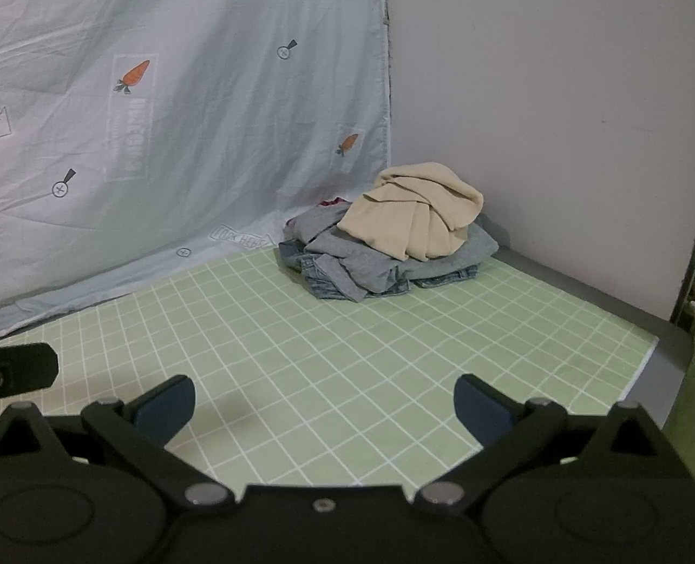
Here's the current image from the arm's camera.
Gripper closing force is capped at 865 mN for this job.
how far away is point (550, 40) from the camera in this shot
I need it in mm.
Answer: It's roughly 503 mm from the lens.
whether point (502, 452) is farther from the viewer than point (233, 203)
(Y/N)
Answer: N
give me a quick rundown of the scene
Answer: A pile of folded or bunched fabric, with beige on top of grey and denim-like blue, sits at the back of a pale green surface with a white grid. A light printed cloth hangs on the left and a plain grey wall is on the right. The dark gripper is at the bottom with its jaws apart and nothing between them.
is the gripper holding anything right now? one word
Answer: No
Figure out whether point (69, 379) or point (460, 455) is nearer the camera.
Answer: point (460, 455)
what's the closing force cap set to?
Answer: The closing force cap is 865 mN.
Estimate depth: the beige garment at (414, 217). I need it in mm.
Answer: Depth: 630 mm.
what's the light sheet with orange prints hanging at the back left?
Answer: a hanging cloth with carrot prints
